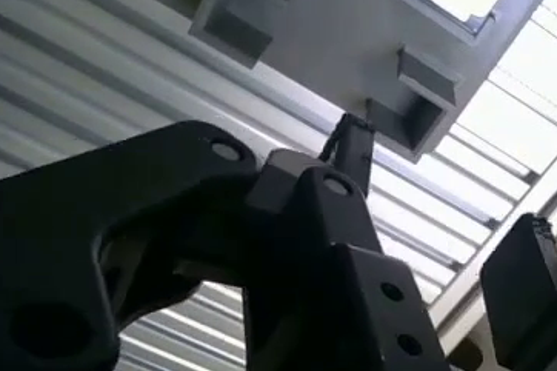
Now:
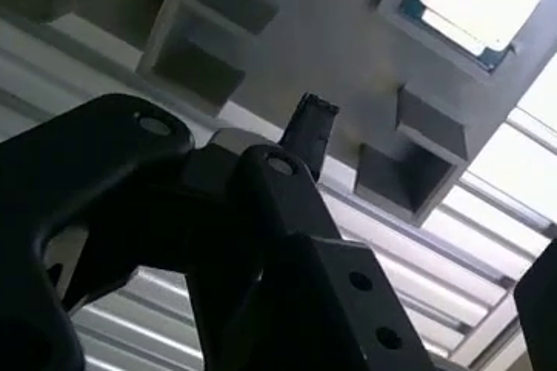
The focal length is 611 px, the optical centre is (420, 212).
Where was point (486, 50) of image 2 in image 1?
[471, 16]
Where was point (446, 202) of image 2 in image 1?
[439, 150]
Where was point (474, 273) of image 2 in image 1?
[464, 215]
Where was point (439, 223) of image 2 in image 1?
[433, 170]
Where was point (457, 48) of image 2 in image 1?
[447, 15]
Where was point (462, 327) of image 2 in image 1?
[454, 265]
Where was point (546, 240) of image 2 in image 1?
[525, 185]
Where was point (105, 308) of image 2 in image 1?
hidden
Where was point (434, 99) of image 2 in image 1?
[429, 59]
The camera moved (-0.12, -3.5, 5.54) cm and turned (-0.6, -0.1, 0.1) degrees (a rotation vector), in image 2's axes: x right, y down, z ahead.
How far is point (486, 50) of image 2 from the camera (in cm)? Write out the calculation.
In image 1: (471, 16)
Lens distortion: small
Corrected for the turn = (471, 16) rotated by (0.6, 0.1, -0.1) degrees = (472, 9)
Disparity in y = 9 - 50 = -41 px
Pixels from centre = 9 - 212 = -203 px
Depth = (focal length * move down - pixels from centre * move ahead) / disparity = (611 * (-3.5) - (-203) * 5.54) / (-41) = (-2138.5 - (-1124.62)) / (-41) = -1013.88 / (-41) = 24.7 cm
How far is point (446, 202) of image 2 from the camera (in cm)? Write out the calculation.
In image 1: (439, 150)
Lens distortion: small
Corrected for the turn = (439, 150) rotated by (0.6, 0.1, -0.1) degrees = (440, 143)
Disparity in y = 143 - 202 = -59 px
Pixels from centre = 143 - 212 = -69 px
Depth = (focal length * move down - pixels from centre * move ahead) / disparity = (611 * (-3.5) - (-69) * 5.54) / (-59) = (-2138.5 - (-382.26)) / (-59) = -1756.24 / (-59) = 29.8 cm
